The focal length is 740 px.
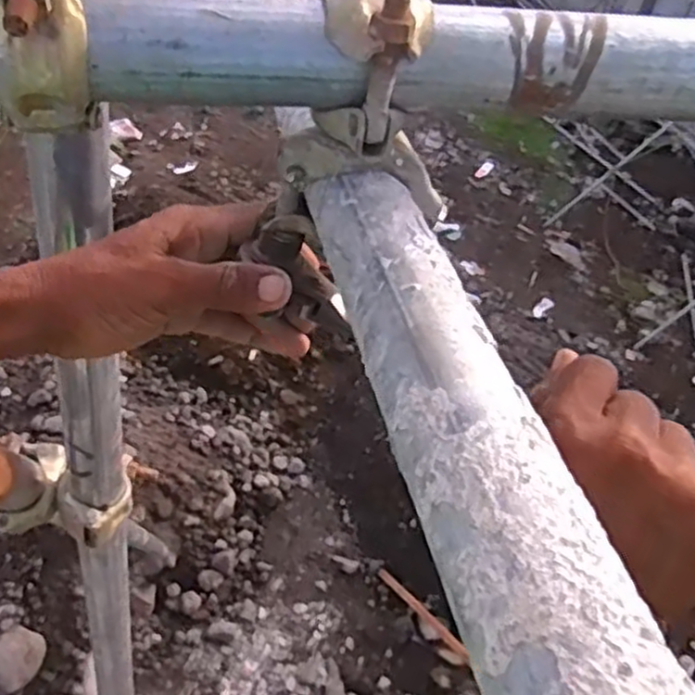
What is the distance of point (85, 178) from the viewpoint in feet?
1.384

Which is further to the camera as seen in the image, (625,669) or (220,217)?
(220,217)

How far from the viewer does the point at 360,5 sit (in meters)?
0.312

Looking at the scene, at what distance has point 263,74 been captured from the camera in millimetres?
313

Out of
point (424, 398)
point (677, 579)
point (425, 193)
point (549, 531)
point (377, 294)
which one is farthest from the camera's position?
point (425, 193)

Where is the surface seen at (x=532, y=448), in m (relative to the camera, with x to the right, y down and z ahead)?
(0.056, 0.031, 0.233)

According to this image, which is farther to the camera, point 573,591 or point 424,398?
point 424,398

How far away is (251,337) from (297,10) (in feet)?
0.675

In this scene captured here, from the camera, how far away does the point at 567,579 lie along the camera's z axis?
0.651ft

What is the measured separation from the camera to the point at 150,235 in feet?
1.259

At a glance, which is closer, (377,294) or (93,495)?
(377,294)

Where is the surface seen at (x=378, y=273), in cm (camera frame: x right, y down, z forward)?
(1.2, -3.0, 30.4)

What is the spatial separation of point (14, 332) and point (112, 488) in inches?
13.71

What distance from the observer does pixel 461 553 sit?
21.6 centimetres

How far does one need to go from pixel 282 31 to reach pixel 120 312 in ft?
0.523

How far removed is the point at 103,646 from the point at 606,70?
2.798 feet

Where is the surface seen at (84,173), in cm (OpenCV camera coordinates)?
(-15.5, -10.2, 41.9)

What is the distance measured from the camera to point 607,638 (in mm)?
187

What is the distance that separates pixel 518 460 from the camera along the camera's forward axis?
227 millimetres

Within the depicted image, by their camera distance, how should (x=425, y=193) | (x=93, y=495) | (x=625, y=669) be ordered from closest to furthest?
1. (x=625, y=669)
2. (x=425, y=193)
3. (x=93, y=495)

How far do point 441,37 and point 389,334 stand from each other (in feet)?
0.464

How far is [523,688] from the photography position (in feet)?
0.613

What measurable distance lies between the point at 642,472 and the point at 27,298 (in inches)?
11.72
